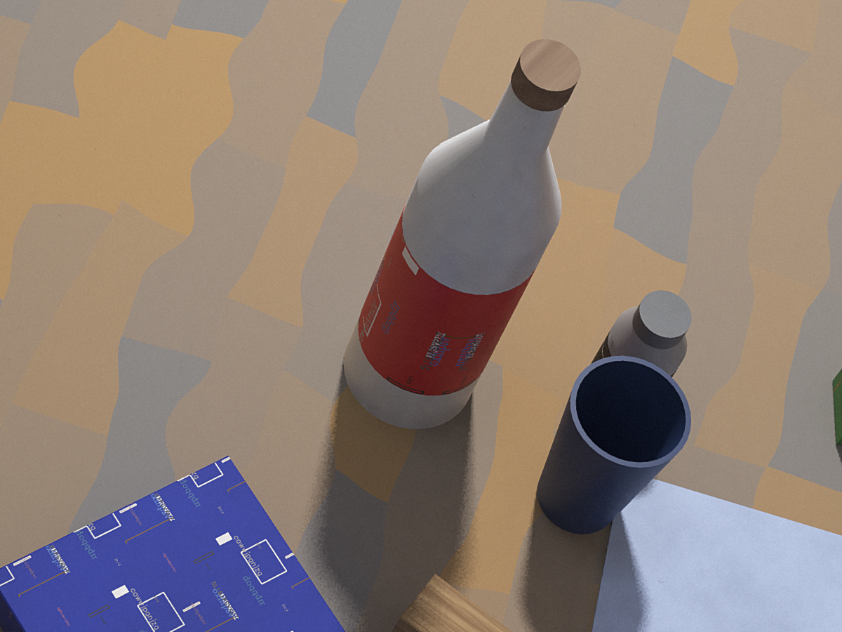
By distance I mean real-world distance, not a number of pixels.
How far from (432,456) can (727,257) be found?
242 millimetres

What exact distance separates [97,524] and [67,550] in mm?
22

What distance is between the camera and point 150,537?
1.375 meters

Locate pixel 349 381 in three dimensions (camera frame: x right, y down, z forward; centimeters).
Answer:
(-4.0, 3.7, 148.2)

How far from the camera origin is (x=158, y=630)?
1.350 meters

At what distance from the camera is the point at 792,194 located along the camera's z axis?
5.338ft

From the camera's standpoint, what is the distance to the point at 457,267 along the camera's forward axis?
1.338m

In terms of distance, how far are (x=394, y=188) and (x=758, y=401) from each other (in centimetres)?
24.8

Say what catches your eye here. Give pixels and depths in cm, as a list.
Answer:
- cup (622,427): 145.5 cm

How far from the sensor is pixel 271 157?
1.552 m

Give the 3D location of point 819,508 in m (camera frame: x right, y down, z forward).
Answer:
(0.230, 0.111, 1.517)

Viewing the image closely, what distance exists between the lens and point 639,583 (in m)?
1.462

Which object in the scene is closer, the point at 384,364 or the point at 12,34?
the point at 384,364

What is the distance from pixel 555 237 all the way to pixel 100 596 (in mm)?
379

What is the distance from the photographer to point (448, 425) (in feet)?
4.881

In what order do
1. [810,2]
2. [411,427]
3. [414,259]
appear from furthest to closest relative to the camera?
[810,2]
[411,427]
[414,259]

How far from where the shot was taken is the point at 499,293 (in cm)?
136.0

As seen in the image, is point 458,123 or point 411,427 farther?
point 458,123
